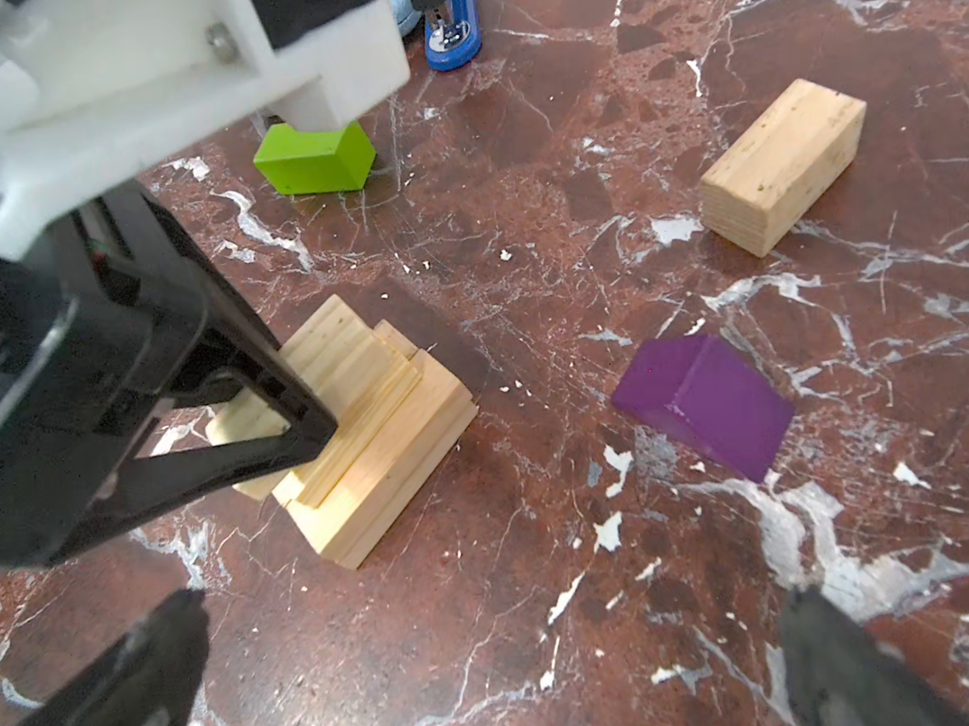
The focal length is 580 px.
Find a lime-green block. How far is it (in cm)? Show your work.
Pixel: (306, 162)
Opposite edges: (254, 159), (373, 158)
Apparent size = √((373 − 254)² + (159 − 158)²) = 119 px
Actual size ≈ 7.0 cm
Depth = focal length × actual size ÷ apparent size = 580 × 7.0 ÷ 119 = 34.1 cm
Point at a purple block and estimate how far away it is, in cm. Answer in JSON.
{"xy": [687, 388], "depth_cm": 18.8}
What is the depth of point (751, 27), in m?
0.302
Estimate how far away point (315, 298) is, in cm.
31.0
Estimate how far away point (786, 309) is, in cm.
22.1
